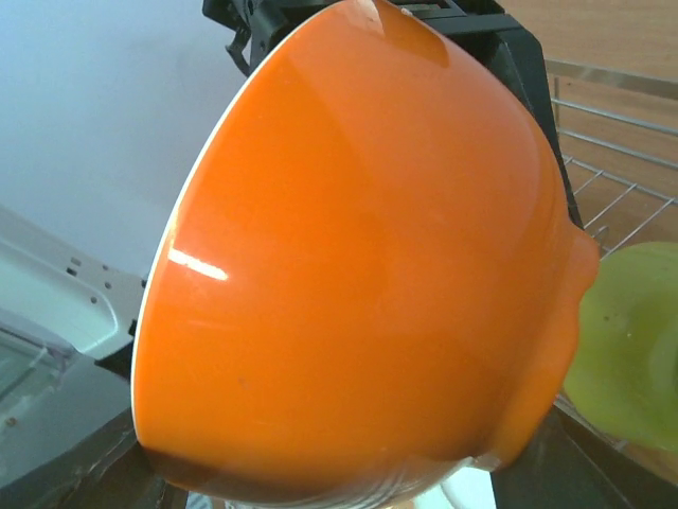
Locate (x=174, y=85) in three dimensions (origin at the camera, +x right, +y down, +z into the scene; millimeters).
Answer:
(-228, -234, 584)

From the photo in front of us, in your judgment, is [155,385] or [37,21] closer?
[155,385]

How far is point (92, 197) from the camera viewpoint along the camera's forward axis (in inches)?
23.98

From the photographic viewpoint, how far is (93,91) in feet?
1.779

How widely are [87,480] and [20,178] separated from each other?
642mm

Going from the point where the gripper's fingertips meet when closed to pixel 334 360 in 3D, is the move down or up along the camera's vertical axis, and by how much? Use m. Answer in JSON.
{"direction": "up", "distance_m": 0.019}

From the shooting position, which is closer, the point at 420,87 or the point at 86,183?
the point at 420,87

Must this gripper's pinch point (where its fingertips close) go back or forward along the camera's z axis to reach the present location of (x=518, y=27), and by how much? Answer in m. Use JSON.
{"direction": "forward", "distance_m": 0.053}

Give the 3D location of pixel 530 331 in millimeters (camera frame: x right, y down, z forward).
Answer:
(31, 13, 65)

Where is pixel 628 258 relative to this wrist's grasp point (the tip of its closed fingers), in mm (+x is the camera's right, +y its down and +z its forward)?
(154, -30, 123)

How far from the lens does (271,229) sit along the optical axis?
2.12 inches

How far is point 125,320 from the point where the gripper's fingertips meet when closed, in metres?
0.305

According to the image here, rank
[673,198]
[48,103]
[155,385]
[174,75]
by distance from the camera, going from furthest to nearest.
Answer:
[174,75]
[48,103]
[673,198]
[155,385]

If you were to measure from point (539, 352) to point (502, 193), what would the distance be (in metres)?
0.027

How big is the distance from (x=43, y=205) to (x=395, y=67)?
0.667 m

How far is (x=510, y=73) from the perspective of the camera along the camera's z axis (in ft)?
0.477

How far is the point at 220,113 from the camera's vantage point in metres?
0.635

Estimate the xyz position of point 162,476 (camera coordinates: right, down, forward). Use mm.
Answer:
(-30, 39, 71)

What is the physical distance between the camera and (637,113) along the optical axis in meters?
0.402

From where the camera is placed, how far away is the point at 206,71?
23.41 inches

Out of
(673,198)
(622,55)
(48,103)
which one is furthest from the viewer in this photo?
(48,103)

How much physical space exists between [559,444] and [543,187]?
4.0cm

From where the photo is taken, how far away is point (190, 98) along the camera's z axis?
23.75 inches

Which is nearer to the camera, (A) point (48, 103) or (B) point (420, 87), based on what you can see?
(B) point (420, 87)

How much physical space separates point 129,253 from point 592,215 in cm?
65.0

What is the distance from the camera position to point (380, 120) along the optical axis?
0.191 feet

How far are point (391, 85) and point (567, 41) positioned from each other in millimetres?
583
